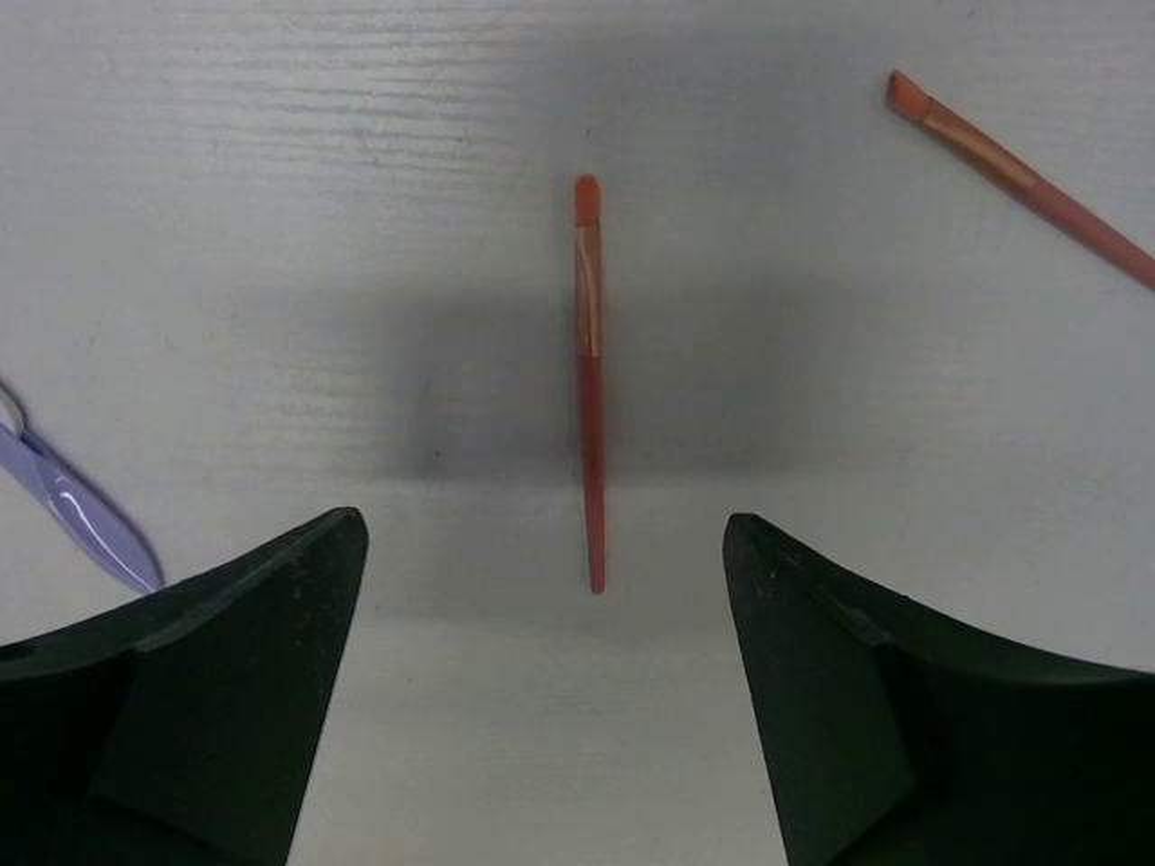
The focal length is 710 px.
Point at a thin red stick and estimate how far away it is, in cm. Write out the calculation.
Position in the image: (591, 379)
Edge pixels: (586, 175), (593, 590)
Size in the image = sqrt((593 - 586)^2 + (590 - 175)^2) = 415 px
Real size: about 10.5 cm
Depth = focal length * real size / size in the image = 710 * 10.5 / 415 = 18.0 cm
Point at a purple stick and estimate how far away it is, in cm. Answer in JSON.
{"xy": [73, 511], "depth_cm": 17.6}
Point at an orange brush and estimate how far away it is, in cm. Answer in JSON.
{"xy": [1020, 177], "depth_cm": 14.9}
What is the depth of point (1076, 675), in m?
0.06
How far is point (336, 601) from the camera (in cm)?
13.6
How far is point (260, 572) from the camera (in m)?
0.10
